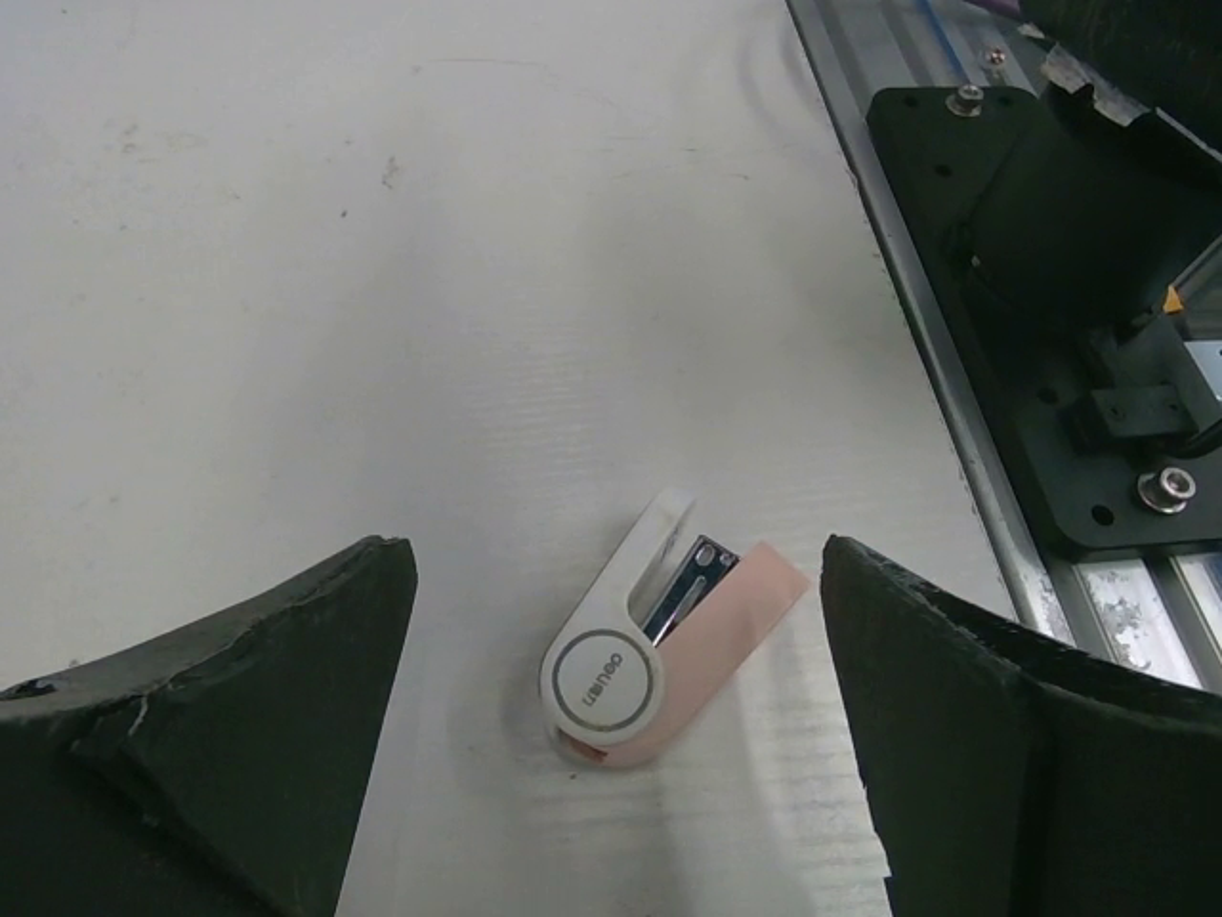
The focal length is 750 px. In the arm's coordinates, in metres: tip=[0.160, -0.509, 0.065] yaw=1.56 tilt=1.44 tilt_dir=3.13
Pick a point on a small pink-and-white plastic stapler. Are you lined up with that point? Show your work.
Small pink-and-white plastic stapler: at (621, 669)
Where the gripper would land if lowered straight down: (609, 590)
Gap right in the picture ~ 0.002 m
Gap up in the picture ~ -0.017 m
Picture right, in the arm's axes = (cos(yaw), sin(yaw)) = (cos(1.56), sin(1.56)) = (0.011, 1.000)
Picture up, in the arm's axes = (-sin(yaw), cos(yaw)) = (-1.000, 0.011)
Move = gap right * picture right + gap up * picture up = 0.002 * (0.011, 1.000) + (-0.017) * (-1.000, 0.011) = (0.017, 0.002) m
Target = tip + move = (0.160, -0.509) + (0.017, 0.002) = (0.177, -0.507) m
Distance to move = sqrt(0.017**2 + 0.002**2) = 0.017 m
Lined up (within 0.02 m)? 0.017 < 0.02, so yes
